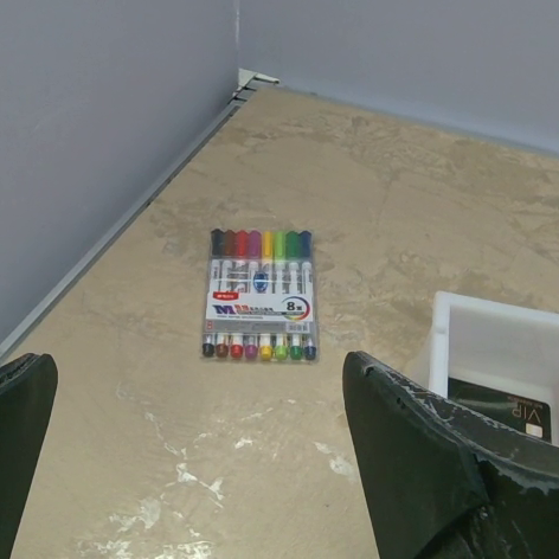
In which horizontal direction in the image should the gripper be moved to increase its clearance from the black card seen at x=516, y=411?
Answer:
left
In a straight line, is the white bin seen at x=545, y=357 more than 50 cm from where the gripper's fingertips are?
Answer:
No.
